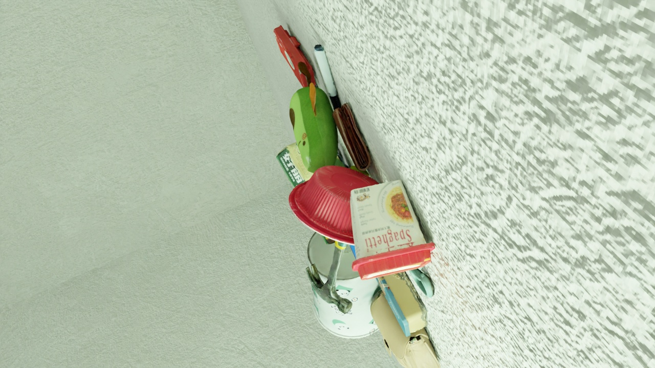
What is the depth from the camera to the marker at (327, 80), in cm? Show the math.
Edges: (317, 44), (336, 108)
Physical size parallel to the image plane ~ 12.0 cm
Apparent size = sqrt((336 - 317)**2 + (108 - 44)**2) = 67 px
Focal length ~ 470 px
Distance from the camera = focal length * physical size / apparent size = 470 * 12.0 / 67 = 84.2 cm
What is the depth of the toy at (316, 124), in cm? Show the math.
Edges: (299, 61), (323, 166)
Physical size parallel to the image plane ~ 21.6 cm
Apparent size = sqrt((323 - 299)**2 + (166 - 61)**2) = 108 px
Distance from the camera = focal length * physical size / apparent size = 470 * 21.6 / 108 = 94.0 cm
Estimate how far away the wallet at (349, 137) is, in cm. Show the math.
Edges: (339, 107), (366, 170)
Physical size parallel to the image plane ~ 12.4 cm
Apparent size = sqrt((366 - 339)**2 + (170 - 107)**2) = 69 px
Distance from the camera = focal length * physical size / apparent size = 470 * 12.4 / 69 = 84.5 cm
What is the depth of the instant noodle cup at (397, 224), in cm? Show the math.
Edges: (392, 181), (392, 274)
Physical size parallel to the image plane ~ 13.7 cm
Apparent size = 274 - 181 = 93 px
Distance from the camera = focal length * physical size / apparent size = 470 * 13.7 / 93 = 69.2 cm
